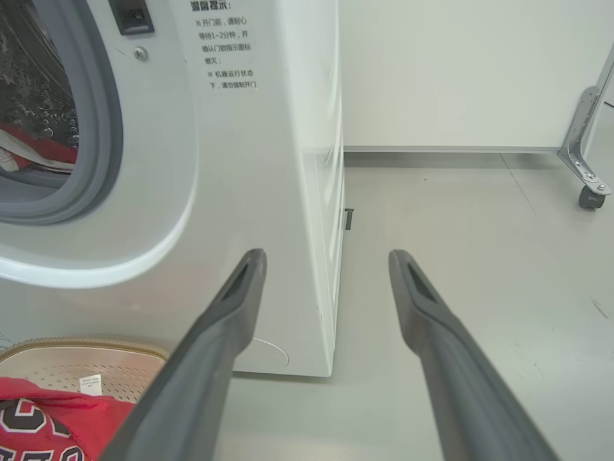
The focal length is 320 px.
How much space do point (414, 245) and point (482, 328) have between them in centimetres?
22.7

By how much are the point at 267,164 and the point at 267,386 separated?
375mm

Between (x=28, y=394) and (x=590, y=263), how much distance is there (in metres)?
0.91

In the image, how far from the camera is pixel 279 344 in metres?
0.40

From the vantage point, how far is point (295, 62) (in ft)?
0.65

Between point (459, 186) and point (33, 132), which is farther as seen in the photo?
point (459, 186)

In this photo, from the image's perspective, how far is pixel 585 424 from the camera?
1.264 feet

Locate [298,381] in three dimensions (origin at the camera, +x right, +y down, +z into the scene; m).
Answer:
(-0.014, 0.232, 0.474)

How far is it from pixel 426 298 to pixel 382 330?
474mm

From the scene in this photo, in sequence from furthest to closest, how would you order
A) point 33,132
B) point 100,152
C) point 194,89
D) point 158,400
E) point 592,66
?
point 592,66 > point 33,132 > point 100,152 > point 194,89 > point 158,400

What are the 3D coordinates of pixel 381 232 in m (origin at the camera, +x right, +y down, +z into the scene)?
(0.172, 0.001, 0.732)

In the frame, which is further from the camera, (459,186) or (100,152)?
(459,186)

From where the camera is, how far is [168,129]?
9.42 inches

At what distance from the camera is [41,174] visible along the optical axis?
14.32 inches

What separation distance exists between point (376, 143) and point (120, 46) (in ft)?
2.43

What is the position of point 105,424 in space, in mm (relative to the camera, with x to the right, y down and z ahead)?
(-230, 219, 340)

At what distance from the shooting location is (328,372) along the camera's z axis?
0.44m

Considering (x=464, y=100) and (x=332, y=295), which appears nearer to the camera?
(x=332, y=295)

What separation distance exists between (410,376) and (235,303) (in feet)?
1.52

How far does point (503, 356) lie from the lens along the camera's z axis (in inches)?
18.69

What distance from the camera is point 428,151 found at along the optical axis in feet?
2.83

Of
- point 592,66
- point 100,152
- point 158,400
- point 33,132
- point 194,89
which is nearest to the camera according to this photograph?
point 158,400

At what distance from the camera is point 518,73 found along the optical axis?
0.70 metres
